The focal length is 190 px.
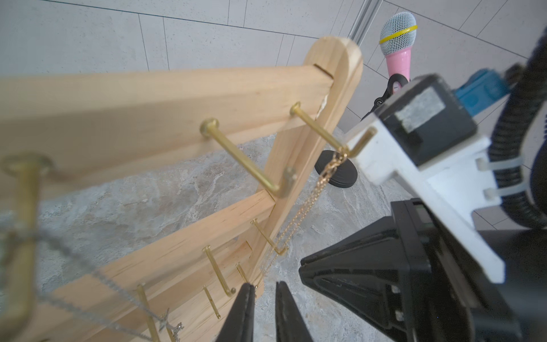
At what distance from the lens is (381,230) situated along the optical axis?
0.133m

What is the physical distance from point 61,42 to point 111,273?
15.57 inches

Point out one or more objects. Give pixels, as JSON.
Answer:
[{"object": "thin silver chain", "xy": [88, 269]}, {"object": "fine gold chain necklace", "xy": [307, 210]}]

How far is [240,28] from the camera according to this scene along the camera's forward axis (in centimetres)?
40.3

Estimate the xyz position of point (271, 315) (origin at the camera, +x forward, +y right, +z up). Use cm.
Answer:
(25.7, 0.9, -17.1)

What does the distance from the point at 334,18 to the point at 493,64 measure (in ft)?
1.142

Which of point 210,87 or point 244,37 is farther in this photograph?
point 244,37

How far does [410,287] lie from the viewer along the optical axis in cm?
10.4

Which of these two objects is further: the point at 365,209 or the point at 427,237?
the point at 365,209

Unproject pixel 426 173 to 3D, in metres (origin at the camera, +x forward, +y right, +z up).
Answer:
(0.086, 0.073, 0.002)

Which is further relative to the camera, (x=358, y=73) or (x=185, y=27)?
(x=185, y=27)

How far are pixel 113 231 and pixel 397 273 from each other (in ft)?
1.087

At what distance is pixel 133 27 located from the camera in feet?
1.062

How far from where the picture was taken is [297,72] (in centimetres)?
7.6

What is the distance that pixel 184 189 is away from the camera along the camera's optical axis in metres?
0.337

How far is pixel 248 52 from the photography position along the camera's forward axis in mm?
443

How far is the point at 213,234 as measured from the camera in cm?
12.7

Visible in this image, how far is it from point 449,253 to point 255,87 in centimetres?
12.7
